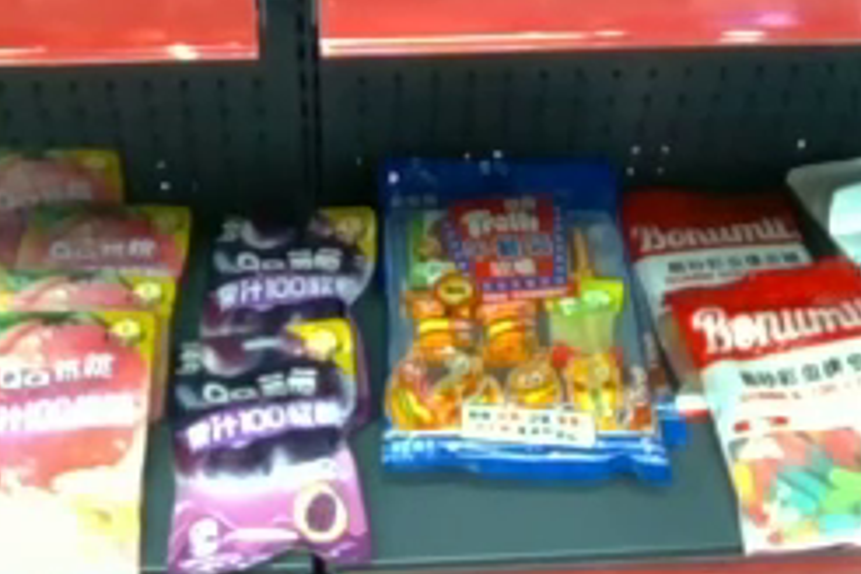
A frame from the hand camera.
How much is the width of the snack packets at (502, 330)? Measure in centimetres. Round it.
~15 centimetres.
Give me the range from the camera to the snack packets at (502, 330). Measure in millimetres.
~688 millimetres.
